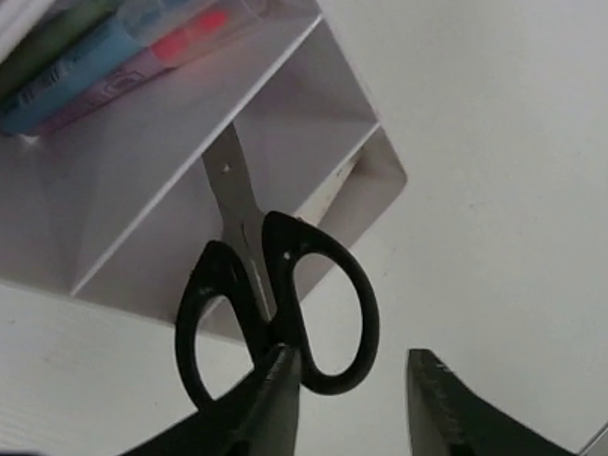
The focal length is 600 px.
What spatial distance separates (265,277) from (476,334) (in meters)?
0.279

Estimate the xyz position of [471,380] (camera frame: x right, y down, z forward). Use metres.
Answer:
(0.130, 0.117, 0.442)

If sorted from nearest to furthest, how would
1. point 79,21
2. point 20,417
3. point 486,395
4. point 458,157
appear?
point 79,21, point 20,417, point 458,157, point 486,395

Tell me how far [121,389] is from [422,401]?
23.9 centimetres

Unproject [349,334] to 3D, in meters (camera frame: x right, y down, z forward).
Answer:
(0.029, 0.066, 0.362)

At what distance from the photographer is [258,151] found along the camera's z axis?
0.225 meters

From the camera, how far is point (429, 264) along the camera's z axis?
0.366 metres

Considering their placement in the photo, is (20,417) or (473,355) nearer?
(20,417)

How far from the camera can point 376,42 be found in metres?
0.285

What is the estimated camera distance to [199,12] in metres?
0.159

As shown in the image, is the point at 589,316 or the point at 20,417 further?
the point at 589,316

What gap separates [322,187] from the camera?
196 mm

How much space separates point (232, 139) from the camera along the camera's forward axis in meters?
0.208

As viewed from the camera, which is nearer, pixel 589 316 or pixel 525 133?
pixel 525 133

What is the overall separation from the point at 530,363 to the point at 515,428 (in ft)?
1.377

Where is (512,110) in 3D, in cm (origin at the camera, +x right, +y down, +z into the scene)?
(12.1, -6.8, 34.0)

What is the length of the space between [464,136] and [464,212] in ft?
0.167

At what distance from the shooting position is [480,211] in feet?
1.199

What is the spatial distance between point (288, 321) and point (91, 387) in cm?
16.8

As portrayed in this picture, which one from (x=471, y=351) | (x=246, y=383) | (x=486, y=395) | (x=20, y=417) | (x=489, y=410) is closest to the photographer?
(x=489, y=410)

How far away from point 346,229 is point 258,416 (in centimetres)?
15.5

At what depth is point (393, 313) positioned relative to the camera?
37.0 centimetres

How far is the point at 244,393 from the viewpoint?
107 millimetres
